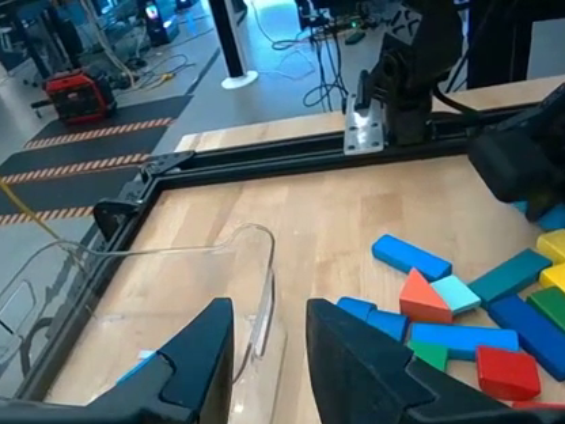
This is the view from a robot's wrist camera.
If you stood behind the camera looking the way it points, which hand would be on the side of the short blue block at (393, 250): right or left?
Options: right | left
right
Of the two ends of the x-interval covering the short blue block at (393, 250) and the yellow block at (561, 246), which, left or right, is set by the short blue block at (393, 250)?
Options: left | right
left
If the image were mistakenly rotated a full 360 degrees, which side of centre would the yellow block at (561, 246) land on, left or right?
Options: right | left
right
